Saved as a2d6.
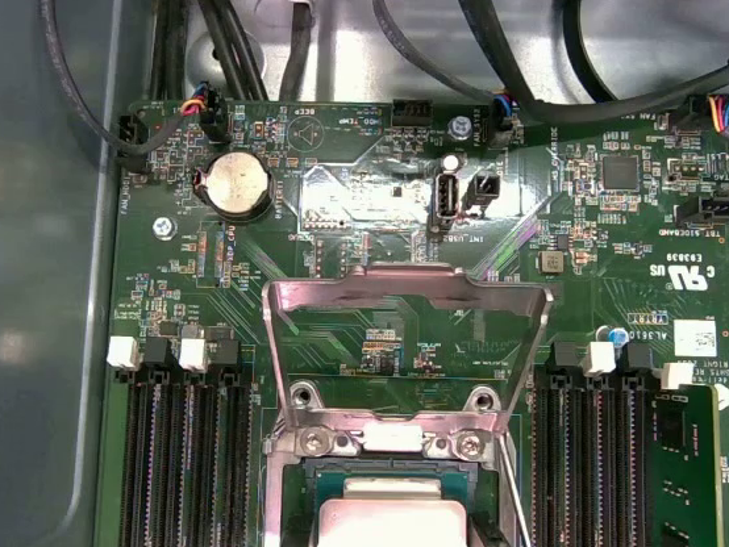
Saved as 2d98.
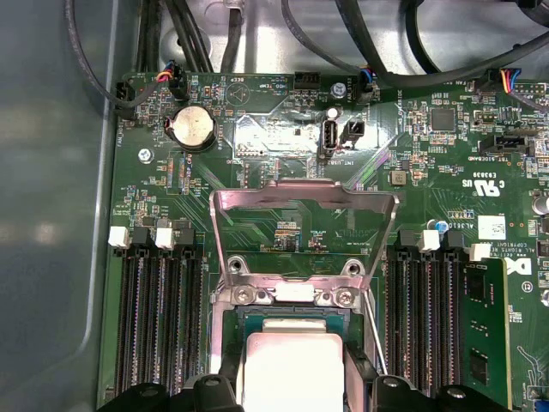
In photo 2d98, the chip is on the right.
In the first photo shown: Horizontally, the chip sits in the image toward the right.
